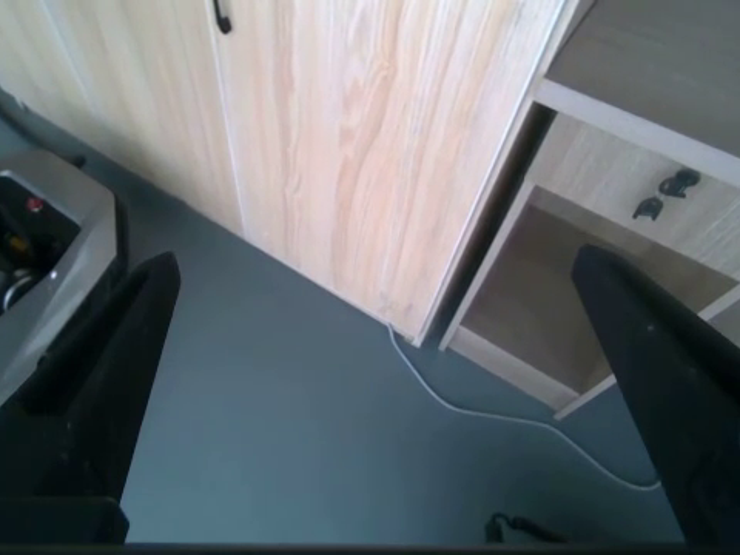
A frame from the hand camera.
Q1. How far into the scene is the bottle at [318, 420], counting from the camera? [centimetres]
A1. I can't answer that: there isn't a bottle in the photo.

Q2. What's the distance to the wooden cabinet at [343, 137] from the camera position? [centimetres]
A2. ~74.1 cm.

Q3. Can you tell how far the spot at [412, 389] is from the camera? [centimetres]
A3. ~109.3 cm.

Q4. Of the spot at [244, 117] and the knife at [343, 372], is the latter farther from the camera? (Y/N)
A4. I don't see the knife anywhere in the frame.

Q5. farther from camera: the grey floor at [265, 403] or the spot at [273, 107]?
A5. The grey floor at [265, 403].

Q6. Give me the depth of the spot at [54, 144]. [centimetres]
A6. ~124.5 cm.

